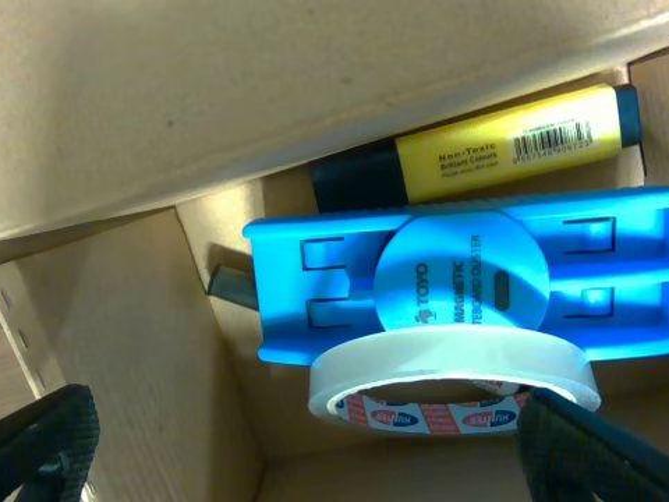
Query: Does this frame include the tape roll? True or false?
Result: true
Query: Where in the image do you see the yellow marker, and how far from the camera (in mm)?
Result: (509,140), 158 millimetres
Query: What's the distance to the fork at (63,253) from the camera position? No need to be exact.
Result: I can't tell, because I don't see any fork.
